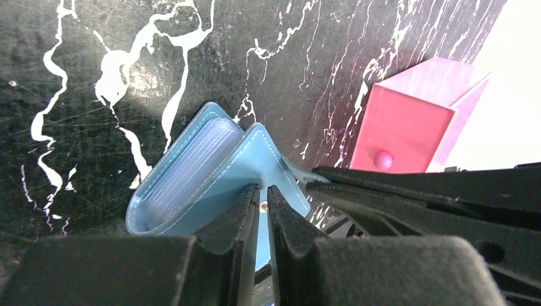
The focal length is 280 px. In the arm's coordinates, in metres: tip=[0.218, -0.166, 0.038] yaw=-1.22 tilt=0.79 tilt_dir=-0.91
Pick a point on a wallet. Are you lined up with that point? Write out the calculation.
Wallet: at (210, 169)
Going straight down, the gripper lands at: (225, 162)
Offset right in the image ≈ -0.024 m
Offset up in the image ≈ 0.024 m, after correcting for the viewing angle (in raw pixels, the point is below the landing spot)
Image right, in the arm's axes = (cos(yaw), sin(yaw)) = (cos(-1.22), sin(-1.22)) = (0.344, -0.939)
Image up, in the arm's axes = (-sin(yaw), cos(yaw)) = (0.939, 0.344)
Move = offset right × image right + offset up × image up = -0.024 × (0.344, -0.939) + 0.024 × (0.939, 0.344) = (0.014, 0.031) m
New position = tip + move = (0.218, -0.166) + (0.014, 0.031) = (0.232, -0.135) m
Length of the move = √(0.014² + 0.031²) = 0.034 m
Lined up (within 0.02 m)? 0.034 ≥ 0.02, so no
